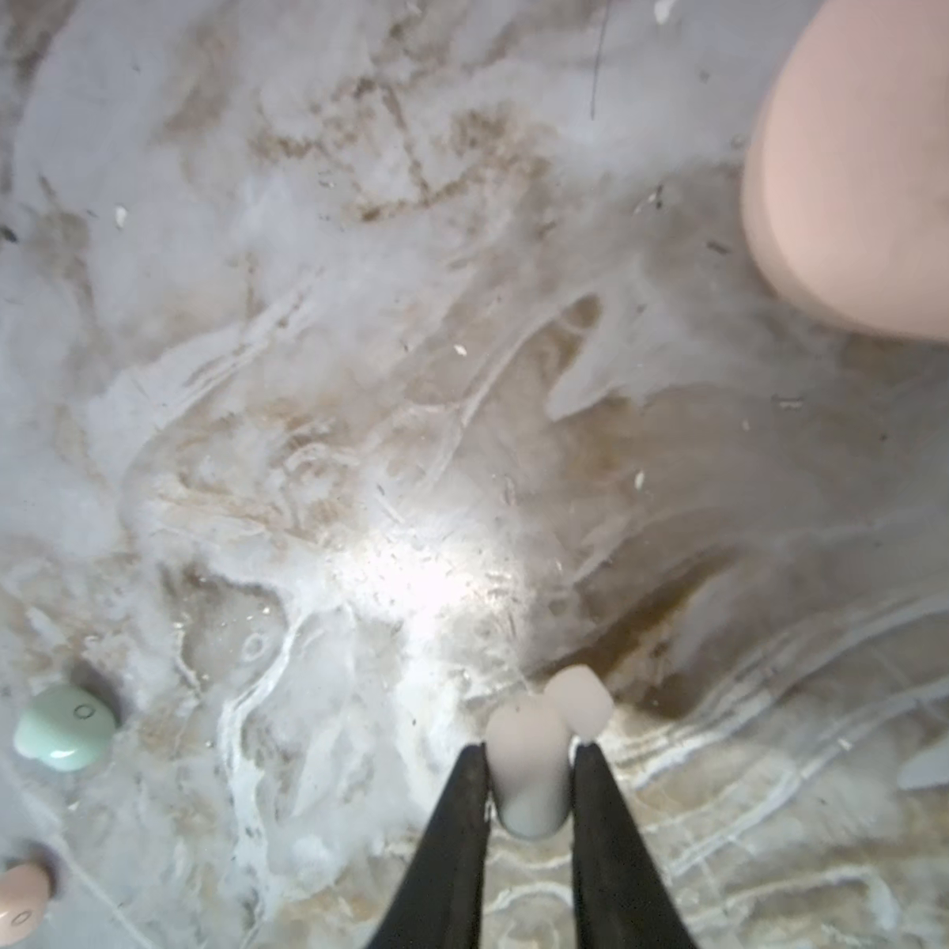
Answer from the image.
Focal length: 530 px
> lateral/vertical alignment correction for the pink earbud located at column 13, row 900
Options: right 15.3 cm, then down 9.0 cm | left 15.3 cm, then up 9.0 cm | left 15.3 cm, then down 9.0 cm | right 15.3 cm, then up 9.0 cm
left 15.3 cm, then down 9.0 cm
> Hey, is the mint earbud located at column 62, row 728 within 5.3 cm of your fingertips right now?
Options: Yes | No
No
> distance from fingertips to the white earbud located at column 527, row 785 (centimetres)?
0.8 cm
> What is the forward (approach-axis) distance from the jaw tips to the pink earbud located at column 13, row 900?
Options: 2.7 cm | 1.3 cm
2.7 cm
